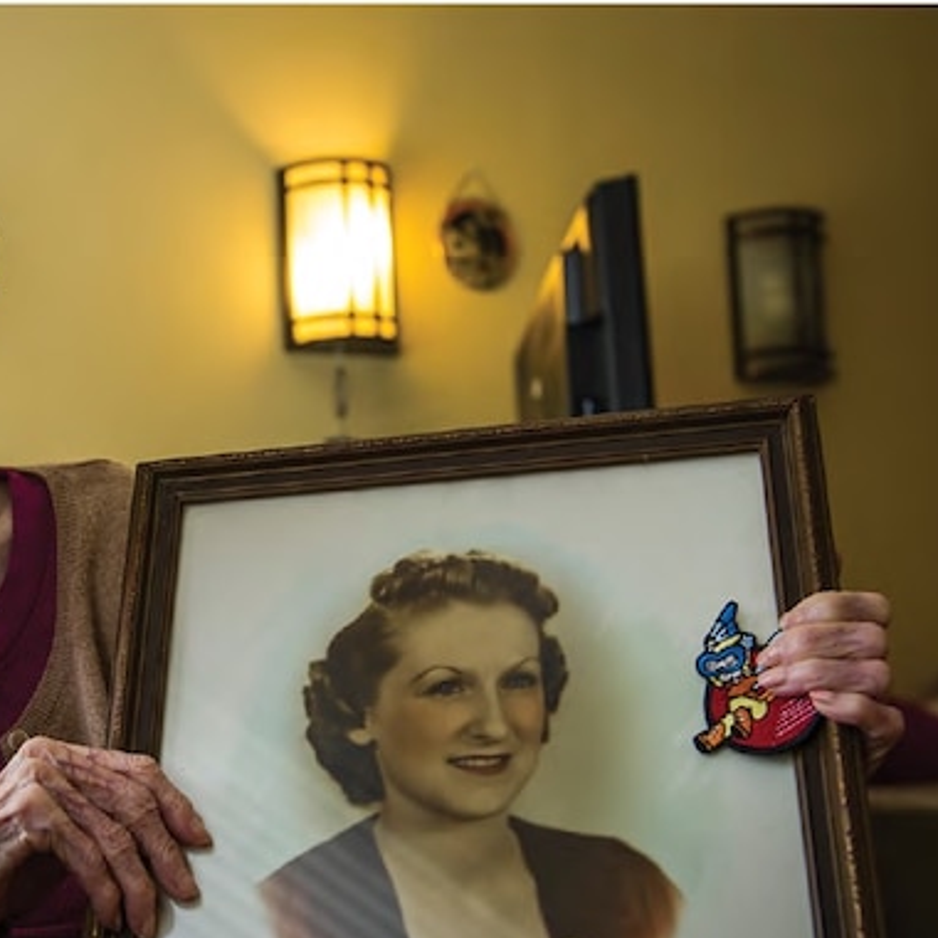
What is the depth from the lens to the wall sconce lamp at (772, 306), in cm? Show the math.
Opposite edges: (774, 207), (784, 384)
Real size parallel to the image plane: about 36.7 cm
Apparent size = sqrt((784 - 774)^2 + (384 - 207)^2) = 177 px
Focal length: about 1720 px
Distance = focal length * real size / apparent size = 1720 * 36.7 / 177 = 356.6 cm
